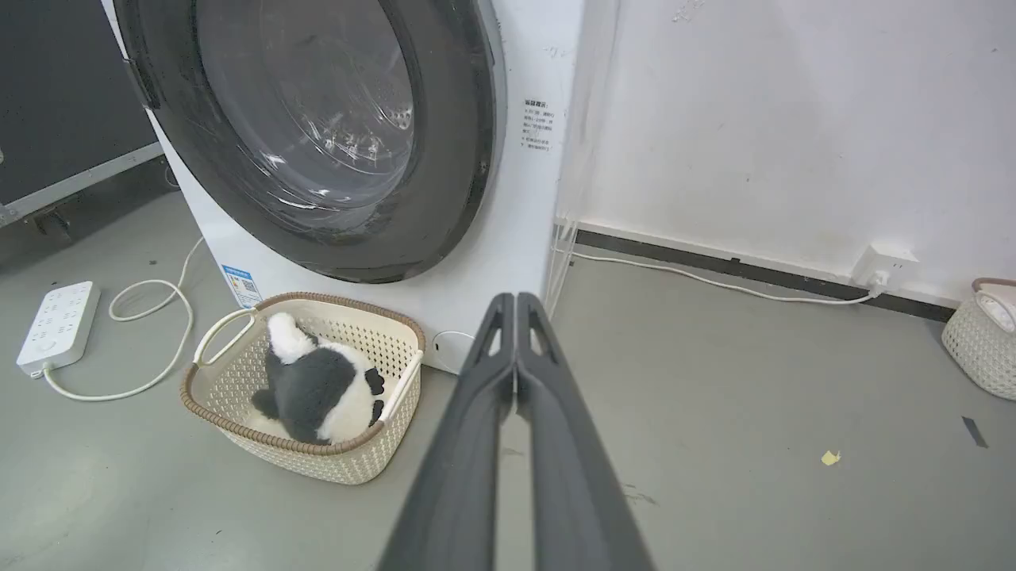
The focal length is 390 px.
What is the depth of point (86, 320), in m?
0.758
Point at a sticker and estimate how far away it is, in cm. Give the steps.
Position in the image: (537, 117)
Edges: (536, 150), (540, 100)
Size in the image = sqrt((540 - 536)**2 + (150 - 100)**2) = 50 px
Physical size ~ 4.6 cm
Depth = focal length * physical size / size in the image = 390 * 4.6 / 50 = 35.9 cm
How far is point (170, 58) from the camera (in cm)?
45.6
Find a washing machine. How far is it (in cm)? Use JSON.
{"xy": [375, 124], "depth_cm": 48.2}
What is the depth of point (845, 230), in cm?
83.0
